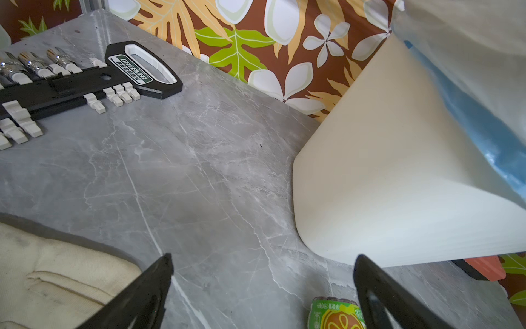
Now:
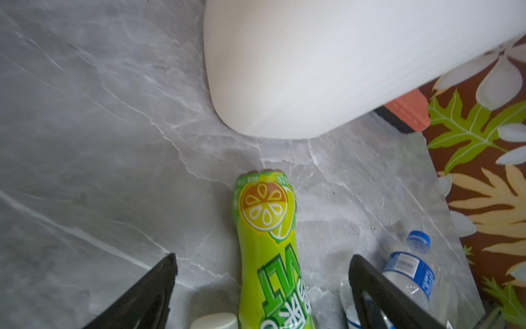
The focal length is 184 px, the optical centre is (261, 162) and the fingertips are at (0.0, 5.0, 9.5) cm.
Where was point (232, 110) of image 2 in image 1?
[315, 237]
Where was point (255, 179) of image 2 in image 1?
[336, 307]
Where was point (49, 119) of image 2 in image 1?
[202, 222]
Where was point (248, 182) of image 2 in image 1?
[329, 308]
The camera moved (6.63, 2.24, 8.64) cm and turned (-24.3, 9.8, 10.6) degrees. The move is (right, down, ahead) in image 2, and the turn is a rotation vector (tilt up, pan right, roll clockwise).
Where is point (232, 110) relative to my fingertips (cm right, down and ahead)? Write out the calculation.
Match in image 1: (315, 237)
Lens distortion: small
Corrected for the turn = (315, 237) rotated by (24.3, -9.8, -10.6) degrees = (284, 147)
Parallax in x = 284 − 232 = 52 px
Pixels from centre = 284 − 261 = 23 px
Depth = (focal length × move right − pixels from centre × move ahead) / parallax = (184 × 6.63 − 23 × 8.64) / 52 = (1219.92 − 198.72) / 52 = 1021.2 / 52 = 19.6 cm
Right of the camera ≈ -3.1 cm
Down from the camera ≈ -5.2 cm
From the fingertips = (right, down, depth) − fingertips = (-3.1, -5.2, 19.6) − (0.0, 5.0, 9.5) = (-3.1, -10.2, 10.1) cm
Would the fingertips close on that exact spot? no
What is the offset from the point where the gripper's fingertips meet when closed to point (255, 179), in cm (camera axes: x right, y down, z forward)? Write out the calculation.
Match in image 1: (336, 307)
Lens distortion: small
Corrected for the turn = (336, 307) rotated by (24.3, -9.8, -10.6) degrees = (305, 195)
Parallax in x = 305 − 255 = 50 px
Pixels from centre = 305 − 261 = 44 px
Depth = (focal length × move right − pixels from centre × move ahead) / parallax = (184 × 6.63 − 44 × 8.64) / 50 = (1219.92 − 380.16) / 50 = 839.76 / 50 = 16.8 cm
Right of the camera ≈ -0.6 cm
Down from the camera ≈ 1.4 cm
From the fingertips = (right, down, depth) − fingertips = (-0.6, 1.4, 16.8) − (0.0, 5.0, 9.5) = (-0.6, -3.6, 7.3) cm
Would the fingertips close on that exact spot? no
